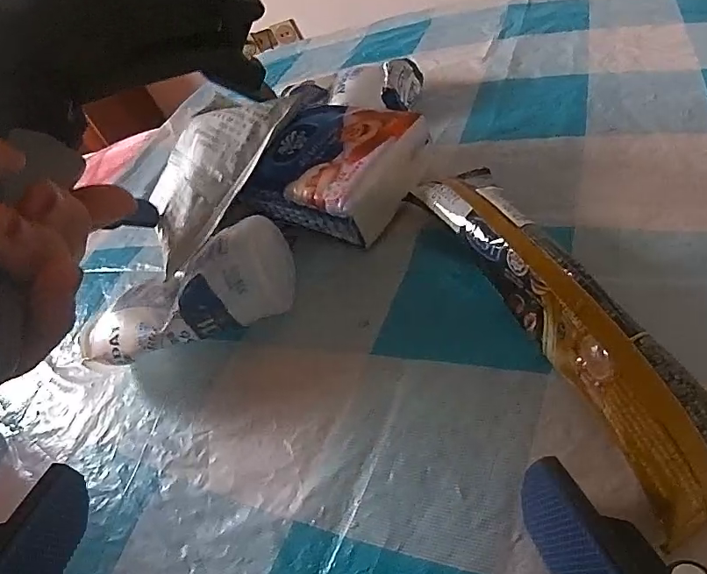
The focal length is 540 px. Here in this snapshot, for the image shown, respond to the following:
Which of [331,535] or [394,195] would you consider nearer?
[331,535]

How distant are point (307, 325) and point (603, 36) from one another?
0.224 metres

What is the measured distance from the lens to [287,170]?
204mm

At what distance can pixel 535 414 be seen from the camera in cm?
13.1

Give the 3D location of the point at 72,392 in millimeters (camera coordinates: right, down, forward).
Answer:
(-130, 48, 223)

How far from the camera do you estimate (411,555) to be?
11.8 cm

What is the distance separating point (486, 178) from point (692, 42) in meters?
0.166

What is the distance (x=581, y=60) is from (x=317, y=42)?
24.1 centimetres

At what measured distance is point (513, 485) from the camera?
0.121m

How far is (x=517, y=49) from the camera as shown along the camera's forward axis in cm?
27.2

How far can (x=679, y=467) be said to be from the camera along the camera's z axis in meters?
0.088

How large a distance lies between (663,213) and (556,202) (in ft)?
0.129

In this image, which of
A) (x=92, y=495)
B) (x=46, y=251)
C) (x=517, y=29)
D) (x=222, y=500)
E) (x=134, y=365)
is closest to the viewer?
(x=46, y=251)

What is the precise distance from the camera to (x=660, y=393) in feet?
0.319

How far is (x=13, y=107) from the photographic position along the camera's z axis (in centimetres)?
13.8

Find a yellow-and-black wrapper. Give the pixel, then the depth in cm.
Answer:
(611, 350), 10.8 cm

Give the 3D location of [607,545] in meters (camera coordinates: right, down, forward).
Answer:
(0.044, 0.043, 0.078)

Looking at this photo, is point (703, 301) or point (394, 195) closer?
point (703, 301)
